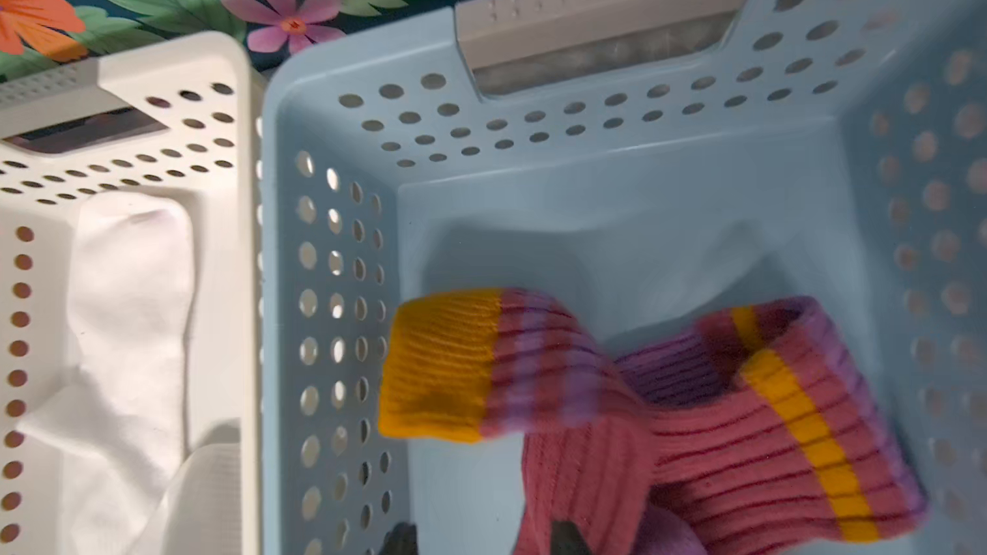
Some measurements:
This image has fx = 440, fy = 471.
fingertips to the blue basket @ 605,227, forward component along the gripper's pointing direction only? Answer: 12.1 centimeters.
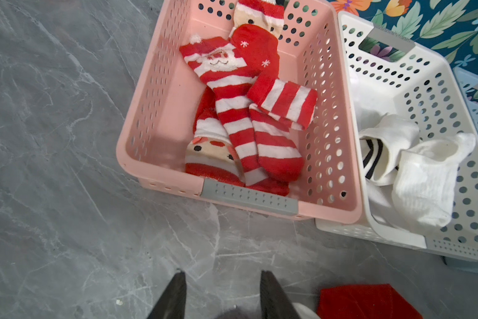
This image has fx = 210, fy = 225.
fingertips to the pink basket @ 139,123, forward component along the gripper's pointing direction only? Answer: 10.8 centimeters.
